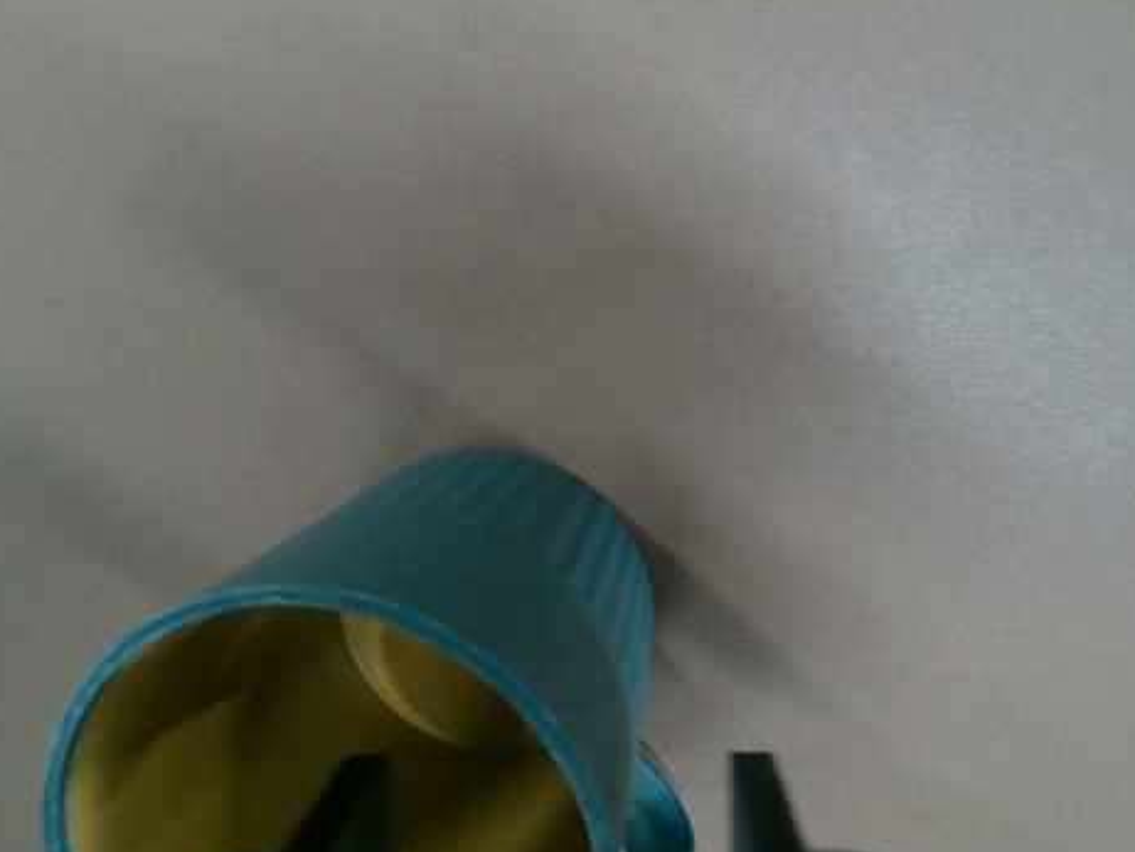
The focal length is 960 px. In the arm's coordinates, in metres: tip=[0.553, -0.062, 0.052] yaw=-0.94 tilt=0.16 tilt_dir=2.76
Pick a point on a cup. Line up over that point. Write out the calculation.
Cup: at (483, 594)
Where the gripper would land: (604, 661)
Error right in the picture ≈ -0.007 m
Error up in the picture ≈ 0.042 m
Picture right, in the arm's axes = (cos(yaw), sin(yaw)) = (cos(-0.94), sin(-0.94)) = (0.590, -0.808)
Picture up, in the arm's axes = (-sin(yaw), cos(yaw)) = (0.808, 0.590)
Move = error right × picture right + error up × picture up = -0.007 × (0.590, -0.808) + 0.042 × (0.808, 0.590) = (0.030, 0.030) m
New position = tip + move = (0.553, -0.062) + (0.030, 0.030) = (0.583, -0.032) m
Length of the move = √(0.030² + 0.030²) = 0.042 m
Lined up before the move (within 0.02 m)? 0.042 ≥ 0.02, so no
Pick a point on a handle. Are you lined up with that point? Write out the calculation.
Handle: at (658, 843)
Where the gripper would land: (604, 661)
Error right in the picture ≈ 0.014 m
Error up in the picture ≈ -0.035 m
Picture right, in the arm's axes = (cos(yaw), sin(yaw)) = (cos(-0.94), sin(-0.94)) = (0.590, -0.808)
Picture up, in the arm's axes = (-sin(yaw), cos(yaw)) = (0.808, 0.590)
Move = error right × picture right + error up × picture up = 0.014 × (0.590, -0.808) + (-0.035) × (0.808, 0.590) = (-0.020, -0.032) m
New position = tip + move = (0.553, -0.062) + (-0.020, -0.032) = (0.533, -0.094) m
Length of the move = √((-0.020)² + (-0.032)²) = 0.038 m
Lined up (within 0.02 m)? 0.038 ≥ 0.02, so no
